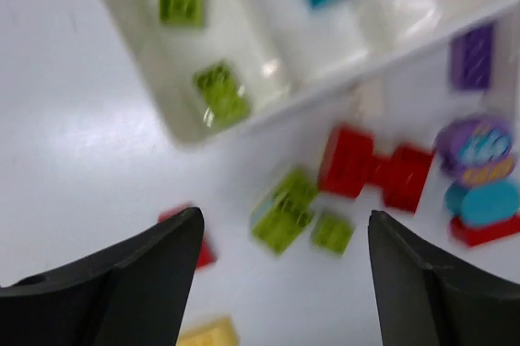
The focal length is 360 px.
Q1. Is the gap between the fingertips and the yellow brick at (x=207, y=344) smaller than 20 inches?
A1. yes

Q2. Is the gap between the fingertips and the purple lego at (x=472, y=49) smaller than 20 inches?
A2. yes

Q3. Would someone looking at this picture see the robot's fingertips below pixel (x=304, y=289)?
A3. no

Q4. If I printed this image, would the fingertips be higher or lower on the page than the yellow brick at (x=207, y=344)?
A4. higher

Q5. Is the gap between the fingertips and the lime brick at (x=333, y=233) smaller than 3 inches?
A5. no

